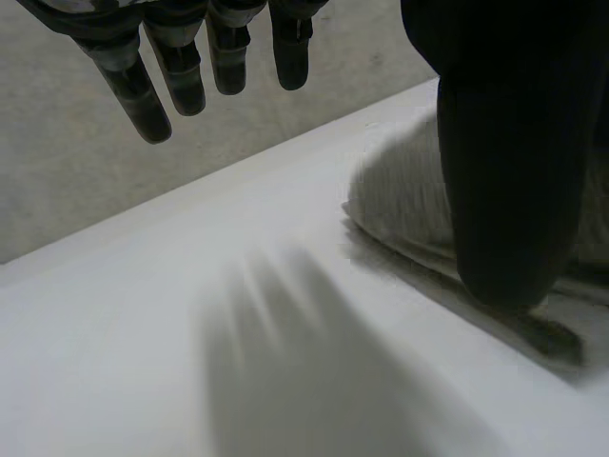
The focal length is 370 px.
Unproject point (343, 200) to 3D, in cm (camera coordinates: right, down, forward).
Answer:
(3.6, -3.0, 36.3)

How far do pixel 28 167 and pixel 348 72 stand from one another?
563 mm

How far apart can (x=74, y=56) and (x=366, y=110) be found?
1.584 ft

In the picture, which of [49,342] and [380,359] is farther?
[49,342]

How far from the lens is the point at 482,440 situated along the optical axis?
13.1cm

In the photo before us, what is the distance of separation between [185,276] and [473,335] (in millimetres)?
247

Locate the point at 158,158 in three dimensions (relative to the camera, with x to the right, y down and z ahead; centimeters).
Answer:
(-25.2, -12.5, 63.7)

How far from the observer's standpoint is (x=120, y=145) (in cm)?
61.1

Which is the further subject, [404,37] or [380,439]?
[404,37]

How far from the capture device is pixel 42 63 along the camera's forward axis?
1.781 ft

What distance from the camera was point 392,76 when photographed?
0.724 m

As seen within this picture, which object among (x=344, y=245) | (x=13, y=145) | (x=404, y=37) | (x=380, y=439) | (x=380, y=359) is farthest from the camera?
(x=404, y=37)

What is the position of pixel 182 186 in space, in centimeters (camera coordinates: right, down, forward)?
(-21.9, -8.1, 66.3)

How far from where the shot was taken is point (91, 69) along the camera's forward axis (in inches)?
22.19

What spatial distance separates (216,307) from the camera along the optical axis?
0.270m

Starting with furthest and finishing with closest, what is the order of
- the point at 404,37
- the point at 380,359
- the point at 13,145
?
the point at 404,37, the point at 13,145, the point at 380,359

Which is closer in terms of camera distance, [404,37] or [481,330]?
[481,330]

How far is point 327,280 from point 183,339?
0.105 metres

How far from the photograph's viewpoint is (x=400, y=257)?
24.5cm

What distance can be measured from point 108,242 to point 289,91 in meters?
0.394

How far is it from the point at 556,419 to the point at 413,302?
84 mm

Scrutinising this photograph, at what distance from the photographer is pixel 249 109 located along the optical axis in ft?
2.163

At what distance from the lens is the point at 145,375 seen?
0.230 m
